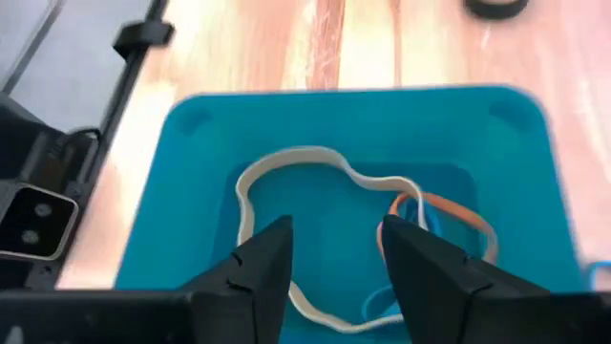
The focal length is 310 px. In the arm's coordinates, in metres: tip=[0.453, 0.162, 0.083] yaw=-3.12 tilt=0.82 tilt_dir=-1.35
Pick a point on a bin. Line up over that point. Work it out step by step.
Bin: pixel (206, 143)
Where the gripper would land: (353, 265)
Error right in the image: about -0.083 m
Error up in the image: about 0.068 m
Image right, in the arm's axes = (cos(yaw), sin(yaw)) = (cos(-3.12), sin(-3.12)) = (-1.000, -0.022)
Image up, in the arm's axes = (-sin(yaw), cos(yaw)) = (0.022, -1.000)
Move = error right * image right + error up * image up = -0.083 * (-1.000, -0.022) + 0.068 * (0.022, -1.000) = (0.084, -0.066) m
Target = tip + move = (0.453, 0.162) + (0.084, -0.066) = (0.537, 0.096) m
Distance to move = sqrt(0.084^2 + (-0.066)^2) = 0.107 m
Lined up before the move (within 0.02 m)? 0.107 >= 0.02, so no
